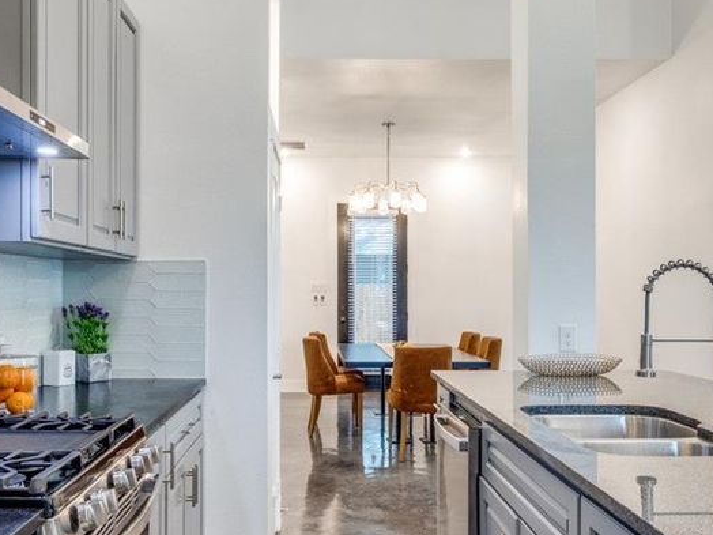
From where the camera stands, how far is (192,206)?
3252 mm

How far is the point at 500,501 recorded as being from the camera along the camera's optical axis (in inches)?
85.6

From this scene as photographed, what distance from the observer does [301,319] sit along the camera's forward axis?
30.7 feet

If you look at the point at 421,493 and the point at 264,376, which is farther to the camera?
the point at 421,493

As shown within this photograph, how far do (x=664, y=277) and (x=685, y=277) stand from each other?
0.96 ft

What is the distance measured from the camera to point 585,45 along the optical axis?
3579 mm

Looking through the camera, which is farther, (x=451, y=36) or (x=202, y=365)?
(x=451, y=36)

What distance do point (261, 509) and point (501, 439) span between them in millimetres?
1406

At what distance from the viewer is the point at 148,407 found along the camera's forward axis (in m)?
2.40

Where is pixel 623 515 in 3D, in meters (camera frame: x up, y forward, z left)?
(-0.40, 1.21, -0.43)

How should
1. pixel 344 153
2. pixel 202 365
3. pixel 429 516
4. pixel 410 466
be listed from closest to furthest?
pixel 202 365
pixel 429 516
pixel 410 466
pixel 344 153

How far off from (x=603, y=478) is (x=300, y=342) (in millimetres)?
8083

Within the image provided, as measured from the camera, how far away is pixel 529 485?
187cm

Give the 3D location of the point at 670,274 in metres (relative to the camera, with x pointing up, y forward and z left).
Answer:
(-0.06, 5.66, -2.31)

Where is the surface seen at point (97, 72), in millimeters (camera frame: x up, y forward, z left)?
(699, 2665, 934)

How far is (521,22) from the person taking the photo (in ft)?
12.0

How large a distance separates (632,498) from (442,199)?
8.43m

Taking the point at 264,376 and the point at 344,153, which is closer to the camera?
the point at 264,376

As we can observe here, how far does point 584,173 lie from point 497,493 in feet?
6.00

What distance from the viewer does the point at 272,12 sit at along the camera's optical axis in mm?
3829

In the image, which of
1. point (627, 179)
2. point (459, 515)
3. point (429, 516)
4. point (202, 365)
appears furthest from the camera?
point (627, 179)

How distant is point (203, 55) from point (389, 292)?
634 cm

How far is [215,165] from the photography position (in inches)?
128
